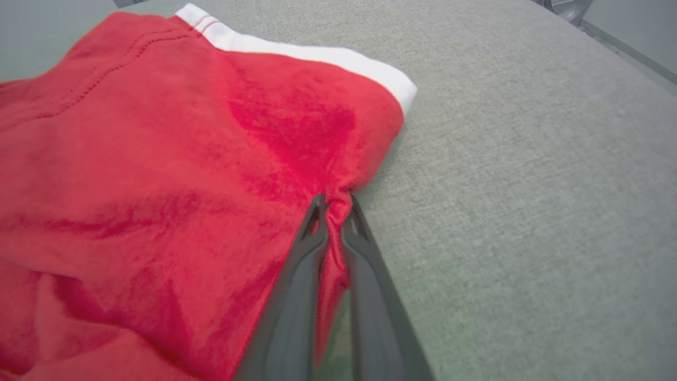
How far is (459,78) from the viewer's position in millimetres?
169

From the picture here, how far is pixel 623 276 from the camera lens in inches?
4.36

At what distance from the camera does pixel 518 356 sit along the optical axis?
0.094 meters

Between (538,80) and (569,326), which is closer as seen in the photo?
(569,326)

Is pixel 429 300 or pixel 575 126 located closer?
pixel 429 300

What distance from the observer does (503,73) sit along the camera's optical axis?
0.167m

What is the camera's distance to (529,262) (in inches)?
4.34

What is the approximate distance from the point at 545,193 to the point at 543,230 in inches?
0.84

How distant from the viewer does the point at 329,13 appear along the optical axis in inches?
8.67

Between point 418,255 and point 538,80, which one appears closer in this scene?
point 418,255

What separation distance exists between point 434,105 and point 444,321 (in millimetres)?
121

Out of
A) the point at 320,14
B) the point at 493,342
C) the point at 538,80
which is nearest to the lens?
the point at 493,342

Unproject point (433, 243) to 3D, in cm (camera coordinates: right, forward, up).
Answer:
(4.3, 11.4, -2.4)

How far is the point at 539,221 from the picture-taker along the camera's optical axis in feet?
0.395

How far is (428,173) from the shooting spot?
13.1cm

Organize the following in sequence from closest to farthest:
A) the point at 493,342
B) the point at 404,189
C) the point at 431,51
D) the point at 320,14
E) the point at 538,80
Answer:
the point at 493,342 < the point at 404,189 < the point at 538,80 < the point at 431,51 < the point at 320,14

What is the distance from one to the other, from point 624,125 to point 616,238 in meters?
0.074

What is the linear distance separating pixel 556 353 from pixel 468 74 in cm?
15.8

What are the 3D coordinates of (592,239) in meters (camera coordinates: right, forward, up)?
(0.120, 0.116, -0.024)

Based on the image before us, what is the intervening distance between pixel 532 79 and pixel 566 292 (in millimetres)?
130

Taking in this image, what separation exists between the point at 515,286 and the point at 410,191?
0.192ft

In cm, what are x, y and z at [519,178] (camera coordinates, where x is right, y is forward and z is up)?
(9.4, 13.1, 0.5)

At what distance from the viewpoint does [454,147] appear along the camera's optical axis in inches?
5.54
